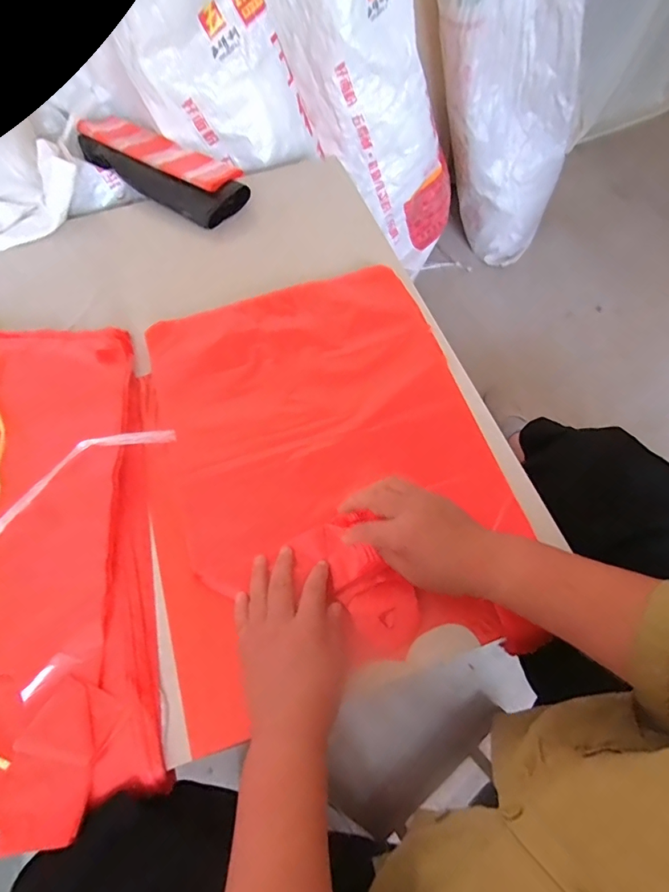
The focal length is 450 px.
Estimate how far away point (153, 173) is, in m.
0.705
